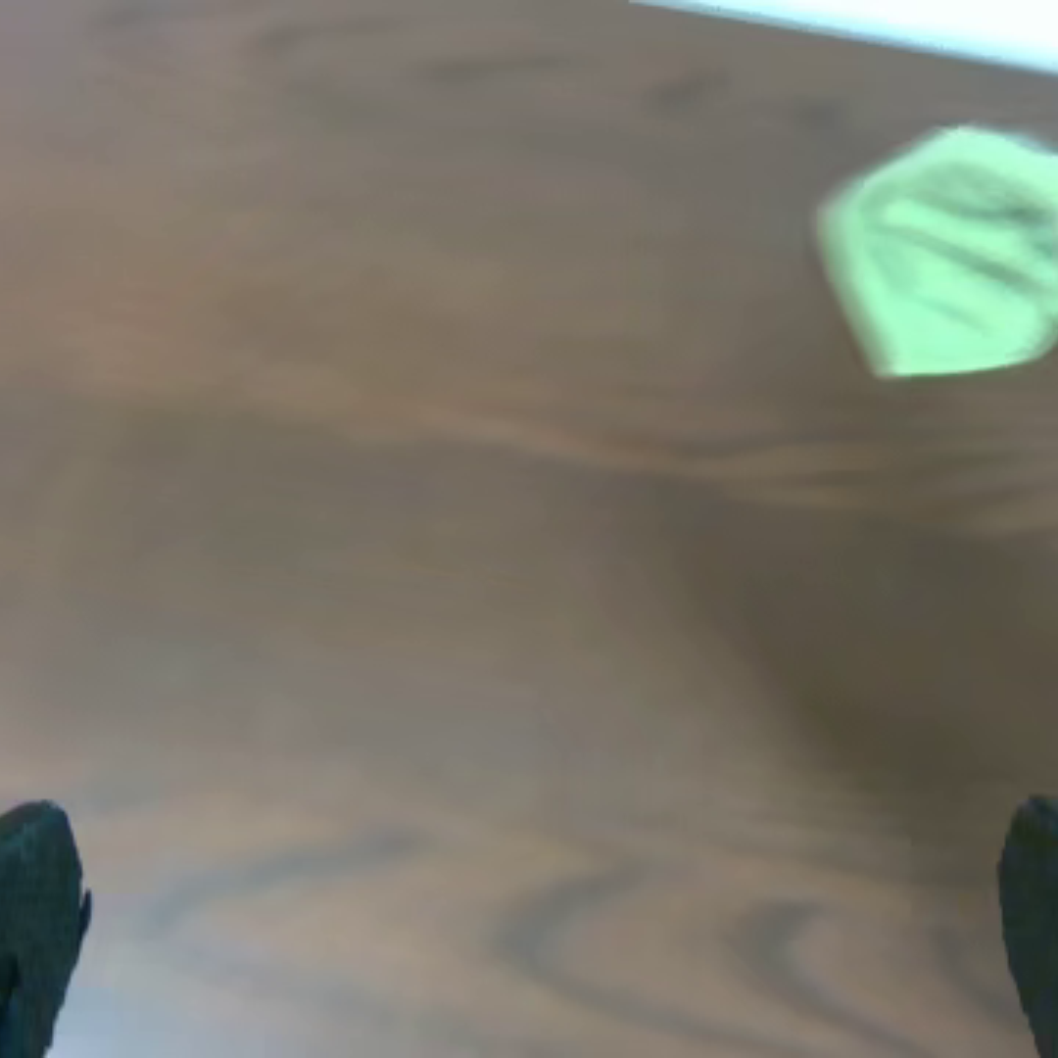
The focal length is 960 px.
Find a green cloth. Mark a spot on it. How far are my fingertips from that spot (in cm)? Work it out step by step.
Where the fingertips would meet: pixel (524, 875), depth ≈ 9.5 cm
Green cloth: pixel (1000, 239), depth ≈ 46.7 cm
Ahead = object depth − fingertip depth = 46.7 − 9.5 = 37.2 cm
Right of the fingertips ≈ 23.4 cm
Down from the fingertips ≈ -17.5 cm
Total distance = √(ahead² + right² + down²) = √(37.2² + 23.4² + (-17.5)²) = 47.3 cm
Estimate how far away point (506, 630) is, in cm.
42.0
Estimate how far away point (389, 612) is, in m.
0.418
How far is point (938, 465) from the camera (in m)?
0.474
